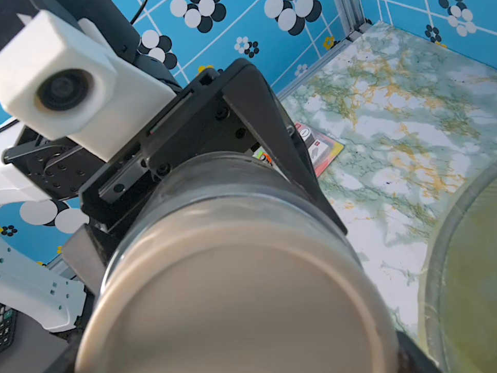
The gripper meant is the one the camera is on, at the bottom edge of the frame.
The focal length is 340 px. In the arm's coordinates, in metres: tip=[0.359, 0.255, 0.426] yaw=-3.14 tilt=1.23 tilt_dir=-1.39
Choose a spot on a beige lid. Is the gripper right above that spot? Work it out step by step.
Beige lid: at (179, 363)
Spot straight below the gripper: (226, 355)
Gap right in the picture ≈ -0.001 m
Gap up in the picture ≈ -0.006 m
Picture right, in the arm's axes = (cos(yaw), sin(yaw)) = (cos(-3.14), sin(-3.14)) = (-1.000, -0.002)
Picture up, in the arm's axes = (-sin(yaw), cos(yaw)) = (0.002, -1.000)
Move = gap right * picture right + gap up * picture up = -0.001 * (-1.000, -0.002) + (-0.006) * (0.002, -1.000) = (0.001, 0.006) m
Target = tip + move = (0.359, 0.255) + (0.001, 0.006) = (0.360, 0.261) m
Distance to move = sqrt(0.001^2 + 0.006^2) = 0.006 m
Lined up (within 0.02 m)? 0.006 < 0.02, so yes
